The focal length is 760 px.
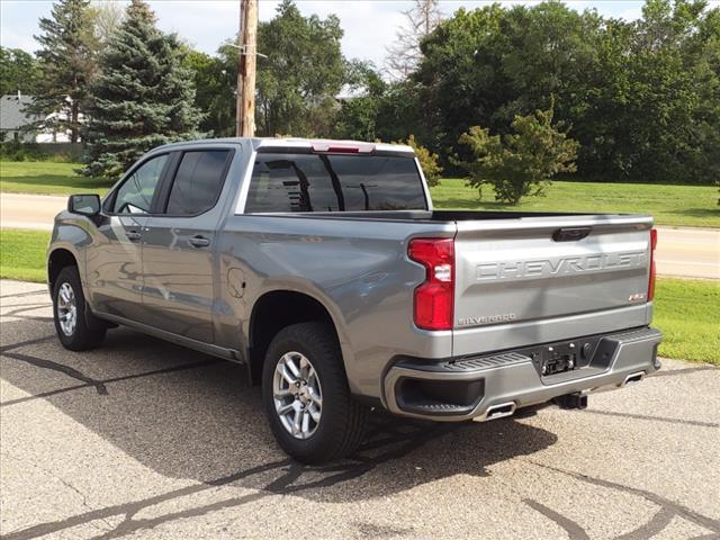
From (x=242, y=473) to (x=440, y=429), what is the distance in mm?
1382

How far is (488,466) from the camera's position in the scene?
4.32m

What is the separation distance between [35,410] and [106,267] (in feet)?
4.74

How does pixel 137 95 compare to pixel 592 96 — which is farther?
pixel 592 96

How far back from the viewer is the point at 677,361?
6.81 meters

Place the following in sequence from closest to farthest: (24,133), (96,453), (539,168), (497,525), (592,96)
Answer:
1. (497,525)
2. (96,453)
3. (539,168)
4. (592,96)
5. (24,133)

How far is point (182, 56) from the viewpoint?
33906mm

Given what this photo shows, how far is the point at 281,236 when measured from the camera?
4430 mm

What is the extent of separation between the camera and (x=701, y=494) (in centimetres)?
396

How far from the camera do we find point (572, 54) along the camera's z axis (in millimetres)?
52000

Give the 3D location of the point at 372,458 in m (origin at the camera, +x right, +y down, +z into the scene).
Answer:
(0.07, 1.09, 4.40)

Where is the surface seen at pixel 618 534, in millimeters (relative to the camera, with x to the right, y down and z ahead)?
(1180, 1211, 3475)

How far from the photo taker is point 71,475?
13.6 feet

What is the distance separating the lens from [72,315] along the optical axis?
22.8 feet

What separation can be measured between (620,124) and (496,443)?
48.4m

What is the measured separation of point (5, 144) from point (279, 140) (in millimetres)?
65144

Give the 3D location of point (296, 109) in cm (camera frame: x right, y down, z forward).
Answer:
(-492, -1241, 5888)

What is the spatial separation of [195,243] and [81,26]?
2777 inches

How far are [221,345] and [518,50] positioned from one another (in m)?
51.3

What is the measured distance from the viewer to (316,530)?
3.49 meters

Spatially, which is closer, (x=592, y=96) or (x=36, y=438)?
(x=36, y=438)

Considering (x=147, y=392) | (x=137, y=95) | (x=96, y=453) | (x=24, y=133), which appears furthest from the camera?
(x=24, y=133)

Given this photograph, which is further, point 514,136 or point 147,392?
point 514,136
